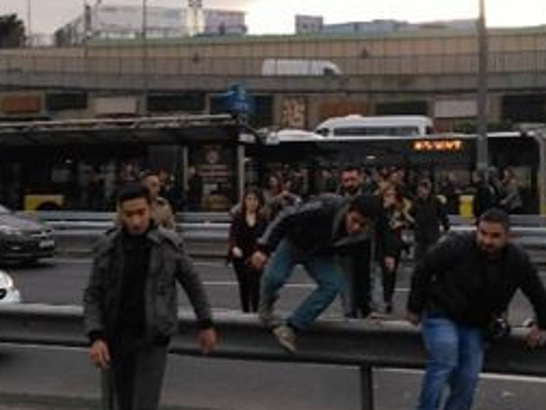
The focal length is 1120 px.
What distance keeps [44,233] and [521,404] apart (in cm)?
1407

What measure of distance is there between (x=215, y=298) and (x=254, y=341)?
7549 mm

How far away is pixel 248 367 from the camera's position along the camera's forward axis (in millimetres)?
9876

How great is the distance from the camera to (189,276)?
6.01 metres

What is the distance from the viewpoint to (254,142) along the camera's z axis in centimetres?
2740

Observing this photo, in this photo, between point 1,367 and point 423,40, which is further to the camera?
point 423,40

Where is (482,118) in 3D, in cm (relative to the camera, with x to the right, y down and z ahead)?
(478, -199, 2600)

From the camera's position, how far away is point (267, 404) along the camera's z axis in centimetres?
833

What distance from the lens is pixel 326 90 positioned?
5707cm

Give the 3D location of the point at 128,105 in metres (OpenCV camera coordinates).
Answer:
(-7.83, -5.41, 60.48)

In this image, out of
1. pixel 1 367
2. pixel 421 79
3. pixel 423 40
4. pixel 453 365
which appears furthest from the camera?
pixel 423 40

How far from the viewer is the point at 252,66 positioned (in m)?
62.1

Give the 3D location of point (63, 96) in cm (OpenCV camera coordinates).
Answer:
(-1152, -597, 6122)

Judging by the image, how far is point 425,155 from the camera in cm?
2828

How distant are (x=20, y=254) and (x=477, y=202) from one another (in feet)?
27.3

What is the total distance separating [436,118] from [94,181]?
107ft

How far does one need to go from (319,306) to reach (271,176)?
18.7 metres

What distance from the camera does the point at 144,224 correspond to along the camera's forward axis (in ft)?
18.8

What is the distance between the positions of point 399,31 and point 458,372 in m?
70.6

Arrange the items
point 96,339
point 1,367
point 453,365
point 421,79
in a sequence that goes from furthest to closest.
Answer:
point 421,79, point 1,367, point 453,365, point 96,339

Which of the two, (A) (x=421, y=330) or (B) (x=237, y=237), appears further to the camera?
(B) (x=237, y=237)

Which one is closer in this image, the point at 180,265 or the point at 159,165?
the point at 180,265

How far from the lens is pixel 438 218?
16888 millimetres
